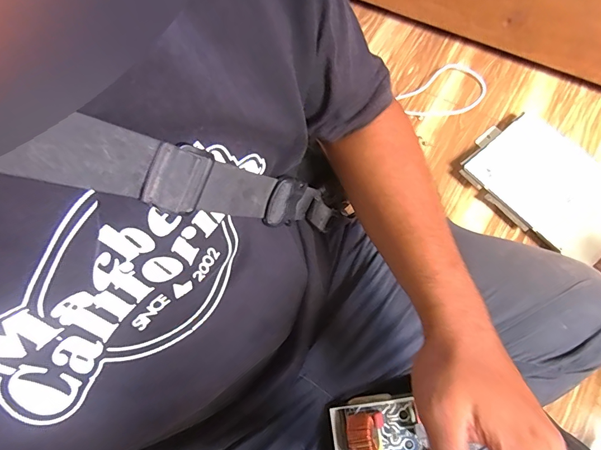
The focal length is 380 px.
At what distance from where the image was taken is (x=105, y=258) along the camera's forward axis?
0.828 feet

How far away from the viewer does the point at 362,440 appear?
15.07 inches

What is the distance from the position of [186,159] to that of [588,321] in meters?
0.428

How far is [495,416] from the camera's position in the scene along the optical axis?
215 mm

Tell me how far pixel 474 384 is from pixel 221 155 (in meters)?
0.224

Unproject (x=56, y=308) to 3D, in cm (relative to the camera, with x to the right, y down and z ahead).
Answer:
(-13.8, 4.9, 23.4)

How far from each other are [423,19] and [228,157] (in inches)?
25.72

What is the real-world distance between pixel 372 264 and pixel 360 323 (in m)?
0.072

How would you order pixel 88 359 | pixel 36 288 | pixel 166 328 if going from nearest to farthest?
pixel 36 288
pixel 88 359
pixel 166 328

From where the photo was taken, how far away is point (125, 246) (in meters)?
0.260

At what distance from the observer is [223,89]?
0.241m

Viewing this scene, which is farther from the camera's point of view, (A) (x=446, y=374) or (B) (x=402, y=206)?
(B) (x=402, y=206)

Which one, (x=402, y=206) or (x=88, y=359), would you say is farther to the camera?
(x=402, y=206)

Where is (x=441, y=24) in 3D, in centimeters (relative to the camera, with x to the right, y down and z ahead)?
(27.4, -38.4, 73.6)

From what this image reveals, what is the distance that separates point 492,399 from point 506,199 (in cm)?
45.9

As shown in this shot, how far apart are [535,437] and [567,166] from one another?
0.543m

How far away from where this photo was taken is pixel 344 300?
456 millimetres

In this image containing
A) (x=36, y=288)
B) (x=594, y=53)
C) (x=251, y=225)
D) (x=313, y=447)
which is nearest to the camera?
(x=36, y=288)

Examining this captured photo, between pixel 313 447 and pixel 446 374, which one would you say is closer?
pixel 446 374

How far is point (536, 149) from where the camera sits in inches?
24.58

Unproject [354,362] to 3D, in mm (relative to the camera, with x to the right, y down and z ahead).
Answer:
(63, 157, 424)

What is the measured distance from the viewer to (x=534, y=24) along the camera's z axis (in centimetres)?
62.6

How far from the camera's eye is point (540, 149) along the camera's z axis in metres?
0.622
